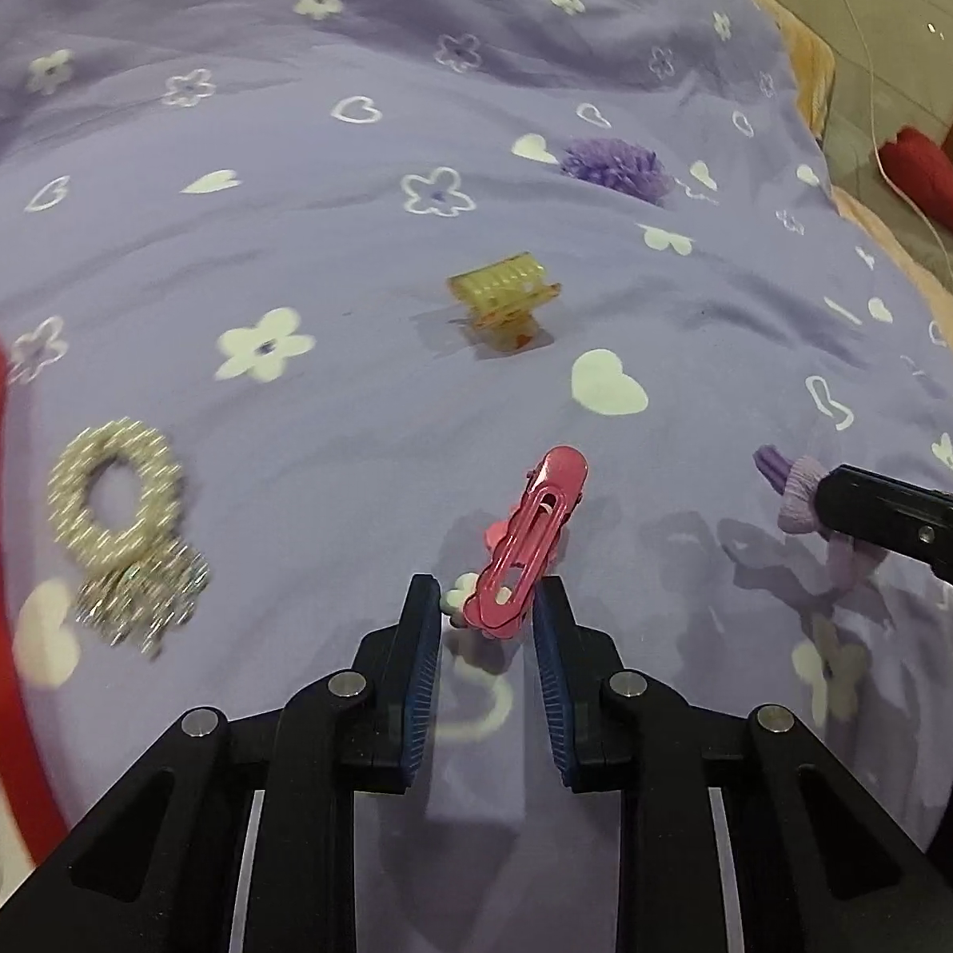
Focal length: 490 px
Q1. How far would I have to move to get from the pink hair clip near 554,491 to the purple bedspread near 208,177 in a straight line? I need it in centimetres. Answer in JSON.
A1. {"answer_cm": 28.7}

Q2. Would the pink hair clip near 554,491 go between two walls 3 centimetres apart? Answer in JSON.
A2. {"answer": true}

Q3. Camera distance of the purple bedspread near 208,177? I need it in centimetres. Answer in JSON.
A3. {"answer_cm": 23.4}

